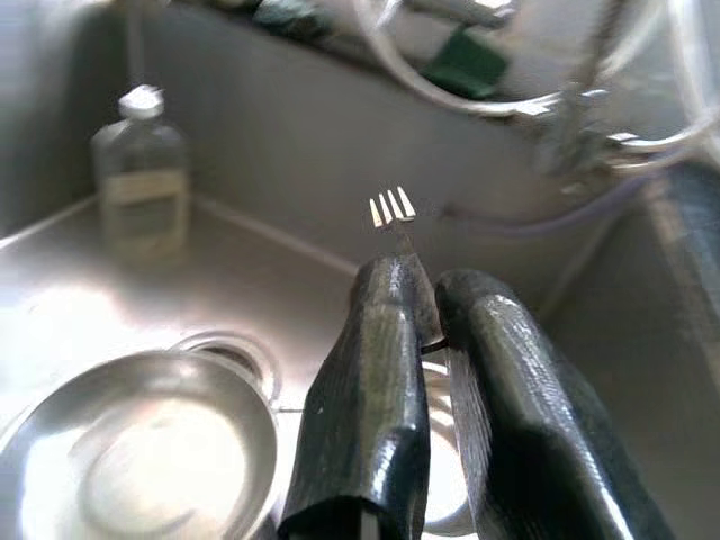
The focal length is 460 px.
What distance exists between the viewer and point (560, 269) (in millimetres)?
394

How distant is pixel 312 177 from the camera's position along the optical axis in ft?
1.464

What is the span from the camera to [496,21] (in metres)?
0.333

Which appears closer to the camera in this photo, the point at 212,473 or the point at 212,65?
the point at 212,473

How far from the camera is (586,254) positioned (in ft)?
1.218

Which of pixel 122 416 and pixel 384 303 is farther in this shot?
pixel 122 416

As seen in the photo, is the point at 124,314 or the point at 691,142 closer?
the point at 691,142

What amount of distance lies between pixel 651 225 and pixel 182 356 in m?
0.335

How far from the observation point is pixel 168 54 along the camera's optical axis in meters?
0.430

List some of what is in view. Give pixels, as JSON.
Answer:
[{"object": "small metal fork", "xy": [390, 208]}]

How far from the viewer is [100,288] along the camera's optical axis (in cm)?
41.3

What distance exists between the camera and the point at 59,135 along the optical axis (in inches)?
16.50

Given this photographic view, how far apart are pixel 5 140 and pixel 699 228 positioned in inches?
20.59

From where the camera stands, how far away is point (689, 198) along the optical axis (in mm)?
310

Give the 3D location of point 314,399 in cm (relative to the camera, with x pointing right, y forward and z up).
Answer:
(-0.6, 6.2, -1.9)

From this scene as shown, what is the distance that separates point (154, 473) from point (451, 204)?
0.315 m

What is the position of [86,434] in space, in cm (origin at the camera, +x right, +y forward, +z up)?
(-18.7, 30.9, -11.8)
